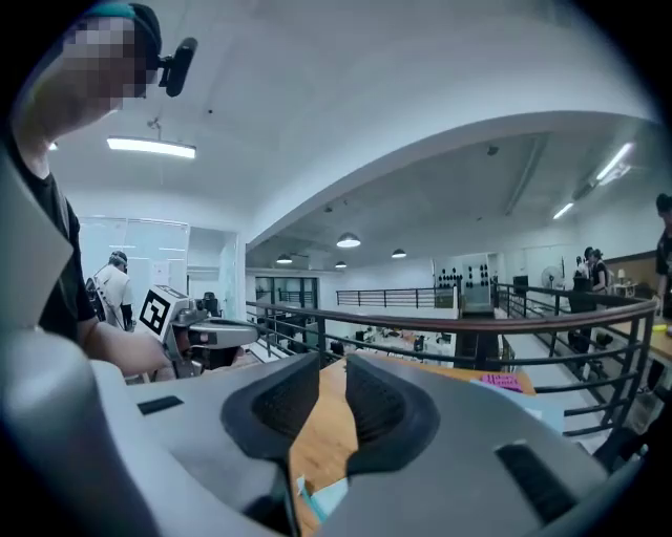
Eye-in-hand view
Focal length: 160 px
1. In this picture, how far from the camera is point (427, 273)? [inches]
Approximately 219.6 inches.
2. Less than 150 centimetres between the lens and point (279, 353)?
No.
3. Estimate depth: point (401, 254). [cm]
Approximately 536.2 centimetres.
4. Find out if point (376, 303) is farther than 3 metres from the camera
Yes.
